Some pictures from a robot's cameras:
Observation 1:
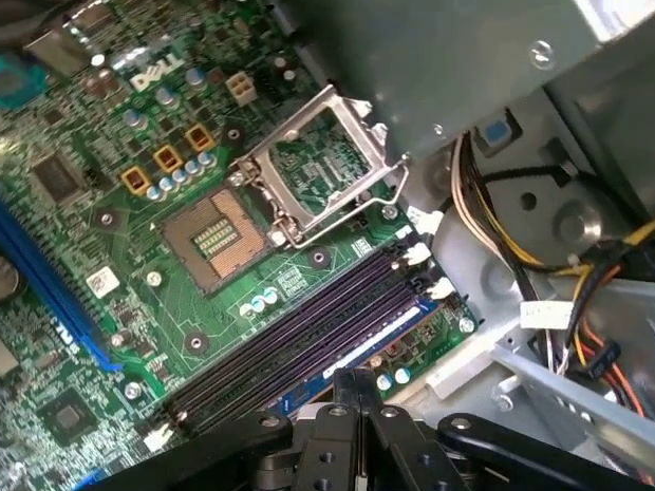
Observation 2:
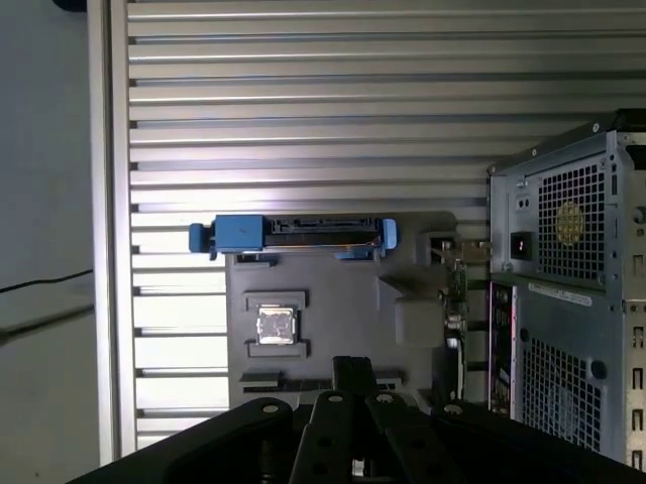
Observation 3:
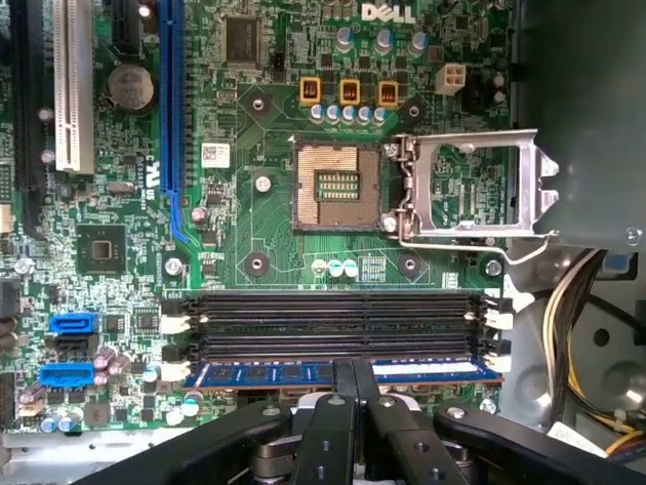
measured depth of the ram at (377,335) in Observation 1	7.7 in
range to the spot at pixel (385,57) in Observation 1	6.0 in
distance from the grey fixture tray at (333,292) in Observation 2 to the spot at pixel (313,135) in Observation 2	5.9 in
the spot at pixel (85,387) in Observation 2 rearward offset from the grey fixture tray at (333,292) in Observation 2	32.1 in
